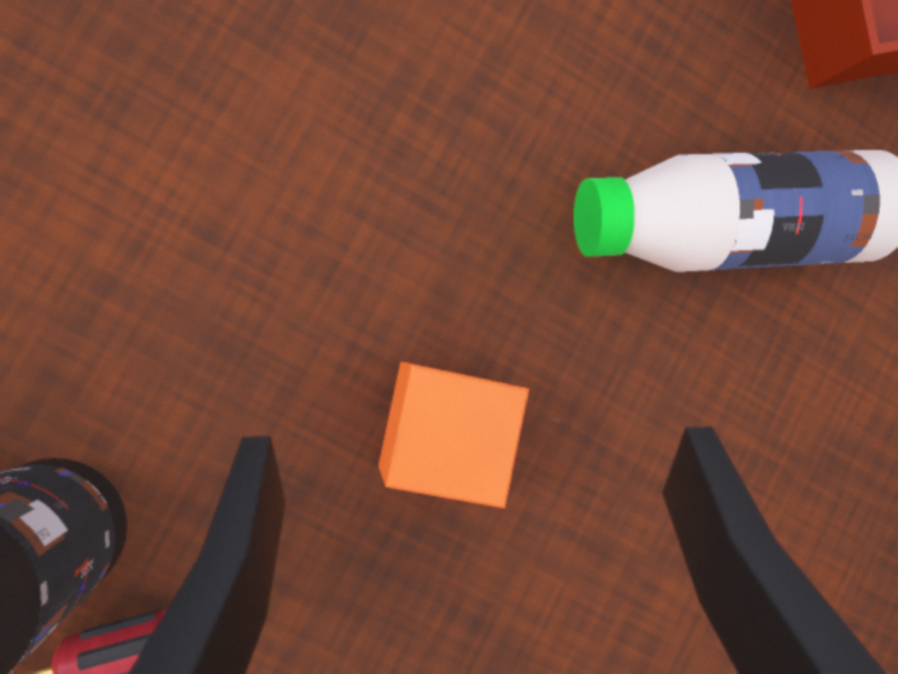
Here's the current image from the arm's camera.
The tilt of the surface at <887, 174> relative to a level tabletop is 22 degrees.
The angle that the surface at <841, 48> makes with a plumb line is 0 degrees.
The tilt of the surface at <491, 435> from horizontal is 0 degrees.
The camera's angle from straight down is 9 degrees.
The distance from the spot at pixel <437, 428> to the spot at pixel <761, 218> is 14.4 centimeters.
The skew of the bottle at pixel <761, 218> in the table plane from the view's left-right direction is 4 degrees.
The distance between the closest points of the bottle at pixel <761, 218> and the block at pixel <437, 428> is 5.8 centimeters.
